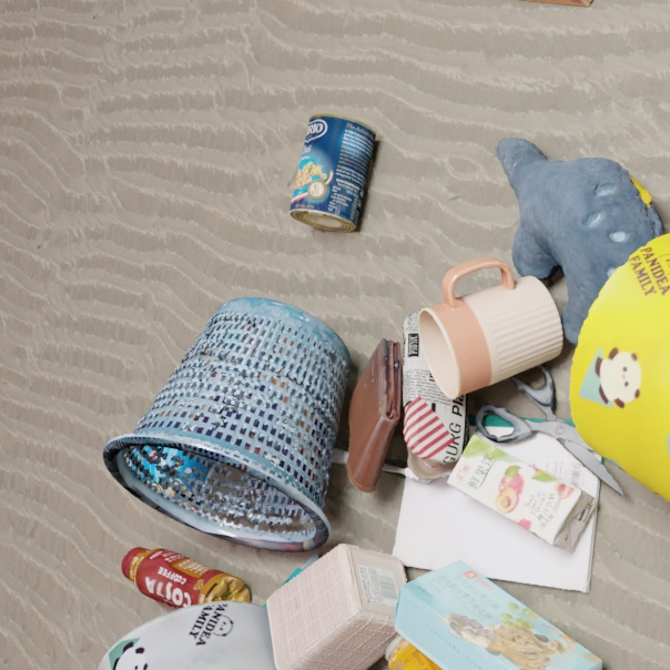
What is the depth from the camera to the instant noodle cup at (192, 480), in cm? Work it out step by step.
Opposite edges: (124, 460), (241, 495)
Real span across the view ≈ 13.7 cm
Apparent span = √((241 − 124)² + (495 − 460)²) = 122 px
Focal length ≈ 1020 px
Distance = focal length × real span ÷ apparent span = 1020 × 13.7 ÷ 122 = 114.5 cm
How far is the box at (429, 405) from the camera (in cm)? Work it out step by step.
Opposite edges: (418, 310), (424, 480)
Real span across the view ≈ 15.8 cm
Apparent span = √((424 − 418)² + (480 − 310)²) = 170 px
Distance = focal length × real span ÷ apparent span = 1020 × 15.8 ÷ 170 = 94.8 cm
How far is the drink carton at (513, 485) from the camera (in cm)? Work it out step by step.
Opposite edges: (459, 460), (586, 527)
Real span across the view ≈ 12.4 cm
Apparent span = √((586 − 459)² + (527 − 460)²) = 144 px
Distance = focal length × real span ÷ apparent span = 1020 × 12.4 ÷ 144 = 87.8 cm
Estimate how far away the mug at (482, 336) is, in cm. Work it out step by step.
Opposite edges: (421, 354), (553, 300)
Real span across the view ≈ 12.6 cm
Apparent span = √((553 − 421)² + (354 − 300)²) = 143 px
Distance = focal length × real span ÷ apparent span = 1020 × 12.6 ÷ 143 = 89.9 cm
